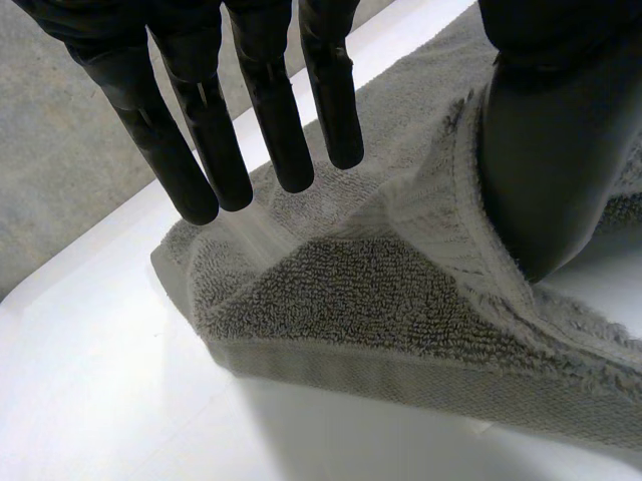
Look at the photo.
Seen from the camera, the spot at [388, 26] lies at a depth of 26 inches.
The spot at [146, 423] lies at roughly 9 inches from the camera.
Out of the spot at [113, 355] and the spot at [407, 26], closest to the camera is the spot at [113, 355].
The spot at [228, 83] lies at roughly 27 inches from the camera.
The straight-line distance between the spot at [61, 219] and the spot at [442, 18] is 26 inches.
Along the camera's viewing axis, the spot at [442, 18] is 22 inches out.
